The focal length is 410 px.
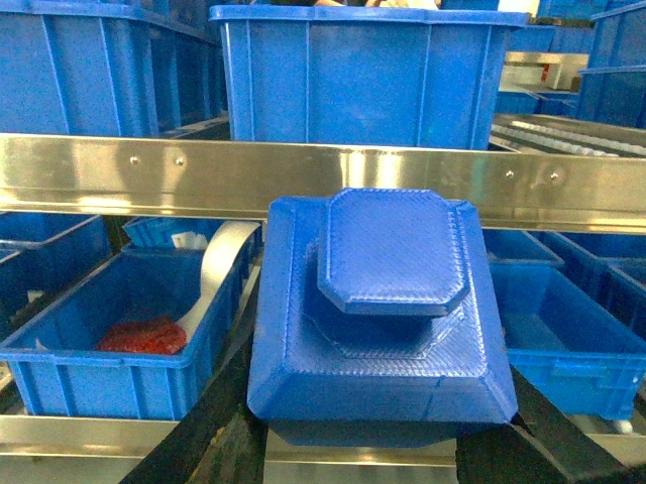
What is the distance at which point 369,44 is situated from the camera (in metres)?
0.448

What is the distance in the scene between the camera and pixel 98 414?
0.778m

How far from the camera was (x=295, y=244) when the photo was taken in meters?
0.074

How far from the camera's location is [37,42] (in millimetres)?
449

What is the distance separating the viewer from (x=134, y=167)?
1.598ft

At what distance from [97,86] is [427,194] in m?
0.523

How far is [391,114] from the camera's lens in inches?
18.97

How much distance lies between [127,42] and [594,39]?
1.371m

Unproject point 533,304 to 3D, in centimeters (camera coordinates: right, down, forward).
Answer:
(59.3, 15.3, 118.9)

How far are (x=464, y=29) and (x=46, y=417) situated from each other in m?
0.934

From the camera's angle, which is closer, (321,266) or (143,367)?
(321,266)

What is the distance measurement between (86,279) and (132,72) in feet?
2.165

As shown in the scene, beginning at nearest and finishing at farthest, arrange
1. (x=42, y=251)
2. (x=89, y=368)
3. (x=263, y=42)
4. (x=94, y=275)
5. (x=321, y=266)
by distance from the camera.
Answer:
(x=321, y=266) → (x=263, y=42) → (x=89, y=368) → (x=94, y=275) → (x=42, y=251)

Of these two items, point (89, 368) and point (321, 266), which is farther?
point (89, 368)

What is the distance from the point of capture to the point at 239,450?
6.7 cm

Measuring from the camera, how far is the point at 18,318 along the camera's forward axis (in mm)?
1096

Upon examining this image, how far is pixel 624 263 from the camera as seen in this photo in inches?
46.07

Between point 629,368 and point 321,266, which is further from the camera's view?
point 629,368

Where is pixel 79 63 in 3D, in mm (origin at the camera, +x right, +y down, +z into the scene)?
(-283, -213, 458)

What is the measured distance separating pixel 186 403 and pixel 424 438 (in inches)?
31.17

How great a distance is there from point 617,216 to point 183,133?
587 millimetres

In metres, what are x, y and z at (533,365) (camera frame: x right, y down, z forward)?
(0.390, 0.220, 0.782)

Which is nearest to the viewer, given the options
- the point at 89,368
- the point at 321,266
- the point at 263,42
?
the point at 321,266
